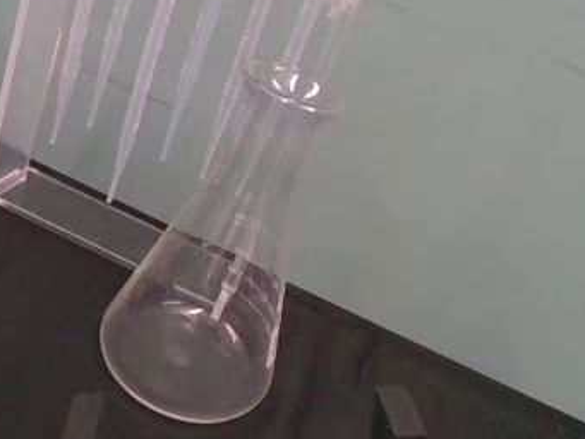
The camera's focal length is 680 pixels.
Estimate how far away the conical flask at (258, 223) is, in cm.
29.5
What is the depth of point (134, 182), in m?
0.692
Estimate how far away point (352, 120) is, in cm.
63.8
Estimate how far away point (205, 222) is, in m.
0.291
